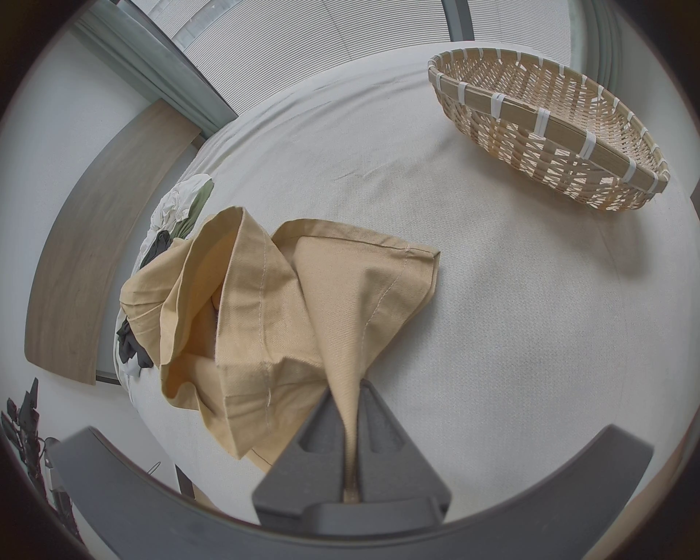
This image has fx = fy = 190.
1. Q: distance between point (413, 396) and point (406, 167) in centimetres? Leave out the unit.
20.5
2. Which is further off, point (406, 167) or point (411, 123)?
point (411, 123)
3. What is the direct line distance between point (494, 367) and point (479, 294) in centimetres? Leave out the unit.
4.9
